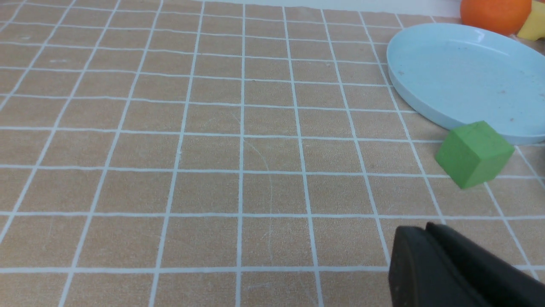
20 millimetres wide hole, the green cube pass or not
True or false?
false
